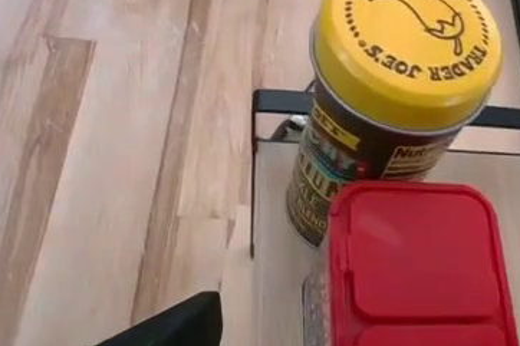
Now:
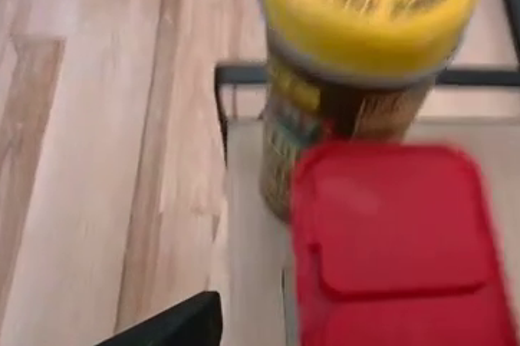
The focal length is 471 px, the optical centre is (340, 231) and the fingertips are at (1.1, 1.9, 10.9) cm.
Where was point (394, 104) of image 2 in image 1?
[422, 151]
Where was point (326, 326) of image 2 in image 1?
[356, 345]
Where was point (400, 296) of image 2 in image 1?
[421, 322]
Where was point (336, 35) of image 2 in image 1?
[379, 93]
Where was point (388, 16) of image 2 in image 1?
[427, 81]
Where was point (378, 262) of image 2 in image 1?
[403, 290]
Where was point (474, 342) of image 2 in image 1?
out of view
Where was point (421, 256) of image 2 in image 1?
[440, 287]
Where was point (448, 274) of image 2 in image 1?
[463, 305]
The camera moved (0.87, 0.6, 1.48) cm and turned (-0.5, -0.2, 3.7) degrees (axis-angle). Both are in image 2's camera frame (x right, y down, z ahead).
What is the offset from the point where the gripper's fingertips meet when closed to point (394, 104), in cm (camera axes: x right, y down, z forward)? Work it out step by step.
Match in image 1: (422, 151)
Lens distortion: small
With the camera's turn undone = (422, 151) rotated by (0.5, 0.2, -3.7) degrees = (418, 142)
Parallax in y = 142 - 104 = 38 px
Pixels from centre = 142 - 231 = -89 px
Depth = (focal length × move down - pixels from centre × move ahead) / parallax = (471 × 0.6 - (-89) × 1.48) / 38 = (282.6 - (-131.72)) / 38 = 414.32 / 38 = 10.9 cm
Right of the camera = (x - centre x) × depth / focal length = (394 - 340) × 10.9 / 471 = 1.2 cm
Down from the camera = (y - centre y) × depth / focal length = (104 - 231) × 10.9 / 471 = -2.9 cm
From the fingertips = (right, down, depth) - fingertips = (1.2, -2.9, 10.9) - (1.1, 1.9, 10.9) = (0.1, -4.8, 0.0) cm
Would the fingertips close on that exact spot? no
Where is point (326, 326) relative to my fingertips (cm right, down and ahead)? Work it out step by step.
Match in image 1: (356, 345)
Lens distortion: small
With the camera's turn undone = (356, 345) rotated by (0.5, 0.2, -3.7) degrees = (365, 339)
Parallax in x = 365 - 326 = 39 px
Pixels from centre = 365 - 340 = 25 px
Depth = (focal length × move right - pixels from centre × move ahead) / parallax = (471 × 0.87 - 25 × 1.48) / 39 = (409.77 - 37) / 39 = 372.77 / 39 = 9.6 cm
Right of the camera = (x - centre x) × depth / focal length = (326 - 340) × 9.6 / 471 = -0.3 cm
Down from the camera = (y - centre y) × depth / focal length = (326 - 231) × 9.6 / 471 = 1.9 cm
From the fingertips = (right, down, depth) - fingertips = (-0.3, 1.9, 9.6) - (1.1, 1.9, 10.9) = (-1.4, 0.0, -1.3) cm
Would the fingertips close on that exact spot? yes
